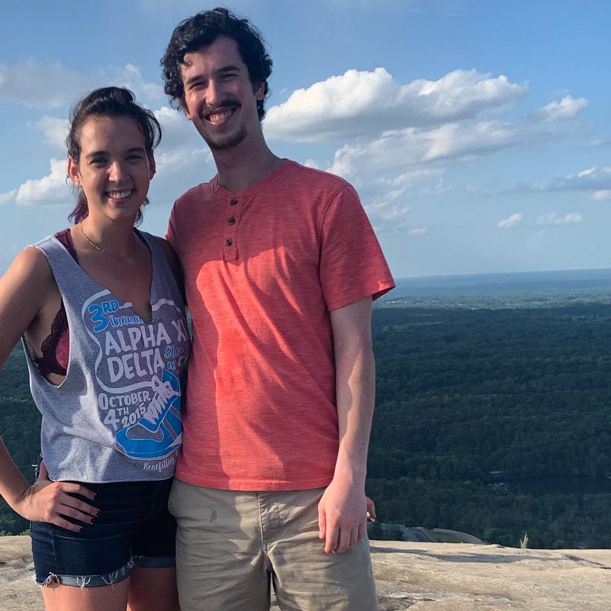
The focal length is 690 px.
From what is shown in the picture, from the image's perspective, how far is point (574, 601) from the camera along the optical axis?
4113 mm

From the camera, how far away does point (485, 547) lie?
238 inches

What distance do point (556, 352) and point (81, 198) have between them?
7371cm

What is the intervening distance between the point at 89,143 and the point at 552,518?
39503 millimetres

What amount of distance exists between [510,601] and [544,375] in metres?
60.8

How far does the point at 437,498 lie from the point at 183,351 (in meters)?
34.6

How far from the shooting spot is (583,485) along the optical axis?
4253cm

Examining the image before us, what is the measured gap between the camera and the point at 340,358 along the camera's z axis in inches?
89.6

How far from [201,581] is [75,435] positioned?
641 mm

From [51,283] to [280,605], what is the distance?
1.33 meters

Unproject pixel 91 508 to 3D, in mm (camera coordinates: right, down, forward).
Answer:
(-669, 634, 2162)

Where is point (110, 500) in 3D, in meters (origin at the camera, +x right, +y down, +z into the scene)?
(-0.62, 0.62, 2.21)

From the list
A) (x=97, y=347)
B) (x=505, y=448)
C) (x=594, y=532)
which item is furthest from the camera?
(x=505, y=448)

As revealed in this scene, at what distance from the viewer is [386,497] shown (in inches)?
1340

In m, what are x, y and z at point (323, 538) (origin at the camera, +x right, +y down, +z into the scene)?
(0.06, 0.73, 2.16)

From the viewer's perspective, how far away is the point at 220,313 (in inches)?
90.6

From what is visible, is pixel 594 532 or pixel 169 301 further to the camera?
pixel 594 532

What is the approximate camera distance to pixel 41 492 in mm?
2207

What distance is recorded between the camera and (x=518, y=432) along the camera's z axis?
47281 mm

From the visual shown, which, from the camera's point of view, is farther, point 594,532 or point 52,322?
point 594,532

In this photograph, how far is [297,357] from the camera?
7.39ft

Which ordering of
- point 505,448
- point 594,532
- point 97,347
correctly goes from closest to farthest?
point 97,347 → point 594,532 → point 505,448

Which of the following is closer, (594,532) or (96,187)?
(96,187)
